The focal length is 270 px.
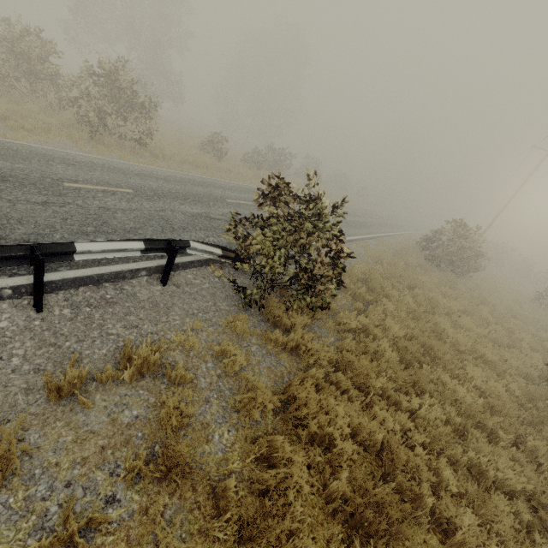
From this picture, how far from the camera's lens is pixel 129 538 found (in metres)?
2.28

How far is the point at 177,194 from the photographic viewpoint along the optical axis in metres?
9.66

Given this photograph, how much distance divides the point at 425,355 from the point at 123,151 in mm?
14987

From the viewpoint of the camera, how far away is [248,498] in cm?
296

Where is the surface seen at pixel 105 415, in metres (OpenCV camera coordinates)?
(-1.82, 1.53, 2.96)

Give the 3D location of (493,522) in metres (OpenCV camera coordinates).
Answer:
(2.91, 3.30, 3.63)

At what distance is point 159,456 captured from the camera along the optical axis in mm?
2838

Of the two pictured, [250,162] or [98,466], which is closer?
[98,466]

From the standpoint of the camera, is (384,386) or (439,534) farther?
(384,386)

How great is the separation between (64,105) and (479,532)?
68.0 ft

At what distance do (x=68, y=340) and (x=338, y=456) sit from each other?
389 cm

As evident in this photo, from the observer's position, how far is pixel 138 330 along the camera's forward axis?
13.6 feet

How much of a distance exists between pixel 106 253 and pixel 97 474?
3.03 metres

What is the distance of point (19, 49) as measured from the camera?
1226 cm

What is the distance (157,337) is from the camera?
4164 millimetres

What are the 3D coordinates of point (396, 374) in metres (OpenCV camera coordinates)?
(2.42, 1.98, 5.39)

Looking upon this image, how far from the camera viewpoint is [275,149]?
89.2ft

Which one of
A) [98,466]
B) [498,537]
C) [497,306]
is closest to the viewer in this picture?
[98,466]

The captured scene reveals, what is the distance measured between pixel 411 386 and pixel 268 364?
352cm

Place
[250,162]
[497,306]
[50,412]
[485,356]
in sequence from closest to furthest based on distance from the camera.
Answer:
[50,412], [485,356], [497,306], [250,162]

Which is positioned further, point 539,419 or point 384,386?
point 539,419

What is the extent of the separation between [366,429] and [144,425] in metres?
3.04
